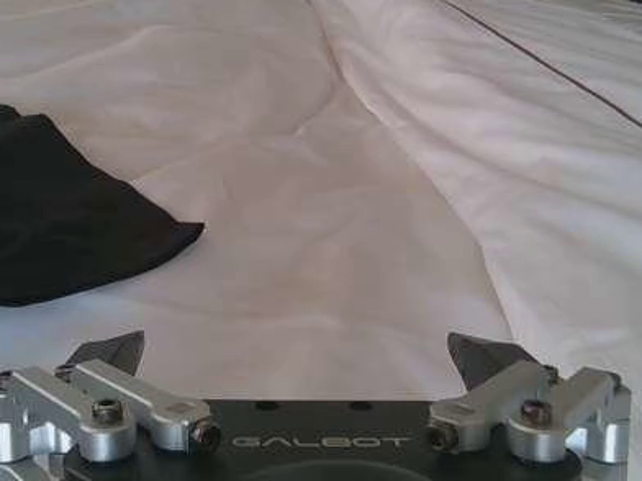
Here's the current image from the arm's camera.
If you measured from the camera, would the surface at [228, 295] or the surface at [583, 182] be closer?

Depth-wise, of the surface at [228, 295] and the surface at [583, 182], the nearer is the surface at [228, 295].

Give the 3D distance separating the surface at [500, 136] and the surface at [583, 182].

The Euclidean distance from the surface at [500, 136] to the surface at [583, 182] measures 9.0 centimetres.

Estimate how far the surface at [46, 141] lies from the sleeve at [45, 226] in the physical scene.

Taking depth into account, the sleeve at [45, 226] and the surface at [46, 141] are 8.8 centimetres apart.

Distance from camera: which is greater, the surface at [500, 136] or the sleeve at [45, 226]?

Looking at the surface at [500, 136] and the sleeve at [45, 226], the one further back is the surface at [500, 136].

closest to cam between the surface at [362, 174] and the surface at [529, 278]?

Of the surface at [362, 174] and the surface at [529, 278], the lower depth value goes to the surface at [529, 278].

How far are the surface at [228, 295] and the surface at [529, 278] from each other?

From the surface at [228, 295] to the surface at [529, 278] it is 15.2 centimetres.

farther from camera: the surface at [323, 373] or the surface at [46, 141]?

Of the surface at [323, 373] and the surface at [46, 141], the one farther from the camera is the surface at [46, 141].

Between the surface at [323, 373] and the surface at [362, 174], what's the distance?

A string stretched from the surface at [323, 373] to the surface at [362, 174] would measure 21.4 centimetres.

